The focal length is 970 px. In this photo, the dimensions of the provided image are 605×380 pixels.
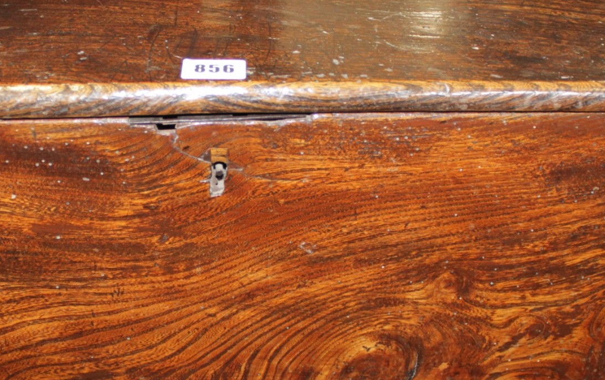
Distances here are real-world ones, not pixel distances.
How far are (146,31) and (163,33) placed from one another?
0.02 metres

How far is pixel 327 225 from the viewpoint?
3.33 feet

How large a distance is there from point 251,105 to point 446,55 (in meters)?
0.22

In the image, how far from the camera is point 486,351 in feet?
3.70

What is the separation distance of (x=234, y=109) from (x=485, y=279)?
35 cm

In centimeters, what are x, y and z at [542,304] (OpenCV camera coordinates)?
(26, 13, 110)

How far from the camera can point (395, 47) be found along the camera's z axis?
1.01 meters

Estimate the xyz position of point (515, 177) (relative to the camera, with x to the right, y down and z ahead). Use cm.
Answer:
(21, -1, 100)

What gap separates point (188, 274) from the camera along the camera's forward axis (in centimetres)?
103

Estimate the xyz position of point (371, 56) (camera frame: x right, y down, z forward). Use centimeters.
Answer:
(7, -13, 98)

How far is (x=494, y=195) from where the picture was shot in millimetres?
1013

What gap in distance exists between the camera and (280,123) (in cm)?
94

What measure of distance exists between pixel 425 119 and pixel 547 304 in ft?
0.94

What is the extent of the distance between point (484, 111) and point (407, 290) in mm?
228

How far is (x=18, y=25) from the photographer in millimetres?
1014

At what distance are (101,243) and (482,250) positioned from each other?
40 cm

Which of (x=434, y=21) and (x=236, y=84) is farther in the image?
(x=434, y=21)

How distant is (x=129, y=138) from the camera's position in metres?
0.93

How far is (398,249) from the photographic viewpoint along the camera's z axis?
1.04 metres
